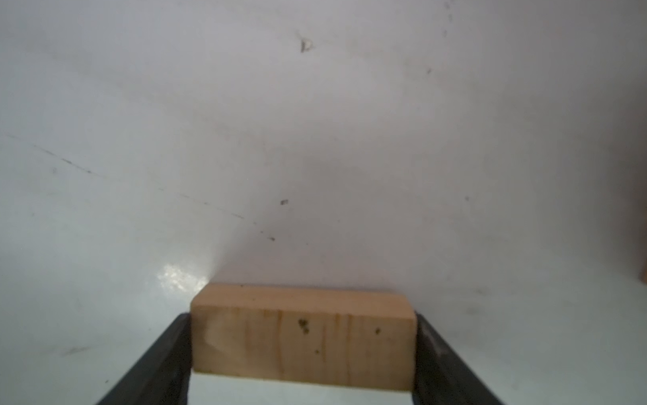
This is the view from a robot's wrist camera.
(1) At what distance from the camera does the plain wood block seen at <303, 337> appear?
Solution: 3.6 in
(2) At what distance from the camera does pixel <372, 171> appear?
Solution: 3.8 in
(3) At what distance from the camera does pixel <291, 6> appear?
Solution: 3.3 in
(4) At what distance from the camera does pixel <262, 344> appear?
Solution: 3.6 in
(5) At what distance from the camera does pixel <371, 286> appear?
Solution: 4.2 in
